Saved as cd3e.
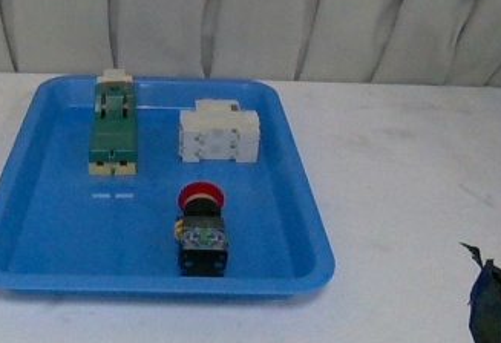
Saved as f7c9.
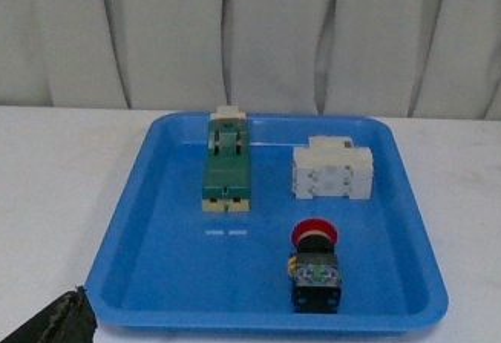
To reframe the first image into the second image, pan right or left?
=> left
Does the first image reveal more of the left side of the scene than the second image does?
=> no
